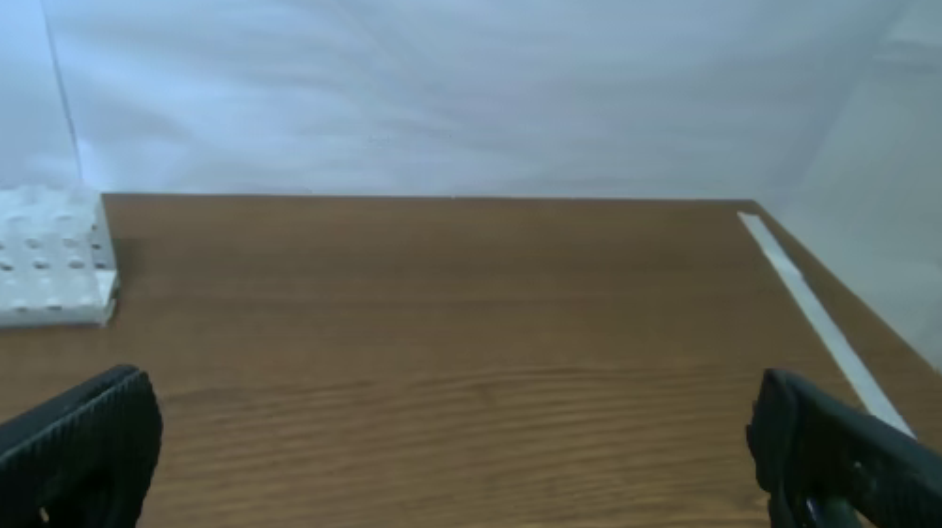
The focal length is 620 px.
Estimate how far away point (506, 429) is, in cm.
43.4
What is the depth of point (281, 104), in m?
0.59
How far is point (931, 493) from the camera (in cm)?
6.1
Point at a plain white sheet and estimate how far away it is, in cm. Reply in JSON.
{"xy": [502, 34], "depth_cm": 59.5}
